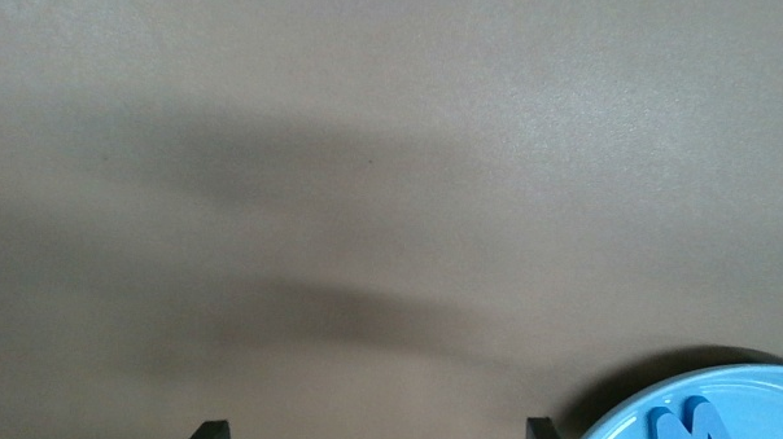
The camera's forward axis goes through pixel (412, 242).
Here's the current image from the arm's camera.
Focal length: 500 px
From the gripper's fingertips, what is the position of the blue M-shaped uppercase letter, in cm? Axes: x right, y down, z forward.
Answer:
(15.7, 3.4, 8.5)
